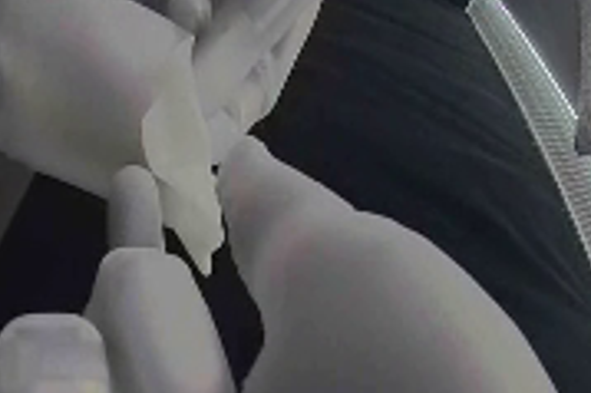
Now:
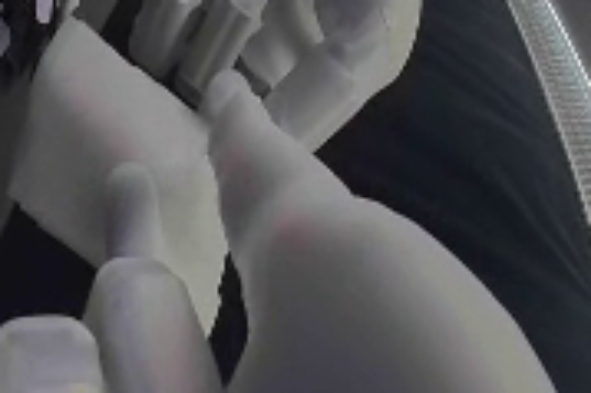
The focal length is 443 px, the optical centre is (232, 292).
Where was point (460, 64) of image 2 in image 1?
[443, 106]
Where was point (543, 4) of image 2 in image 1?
[520, 42]
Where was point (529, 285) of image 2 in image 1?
[527, 308]
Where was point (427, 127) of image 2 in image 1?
[414, 166]
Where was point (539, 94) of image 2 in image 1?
[524, 127]
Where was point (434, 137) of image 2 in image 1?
[421, 175]
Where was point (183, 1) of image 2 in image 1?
out of view
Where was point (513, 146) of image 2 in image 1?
[501, 178]
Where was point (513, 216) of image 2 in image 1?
[505, 243]
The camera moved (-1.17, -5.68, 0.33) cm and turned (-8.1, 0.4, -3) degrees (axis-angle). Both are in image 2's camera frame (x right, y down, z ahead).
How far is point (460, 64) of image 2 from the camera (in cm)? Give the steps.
Same point in image 1: (443, 106)
Lens distortion: too large to triangulate
Depth ≈ 134.5 cm
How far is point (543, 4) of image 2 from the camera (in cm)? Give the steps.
Same point in image 1: (520, 42)
Lens distortion: too large to triangulate
Depth ≈ 156.6 cm
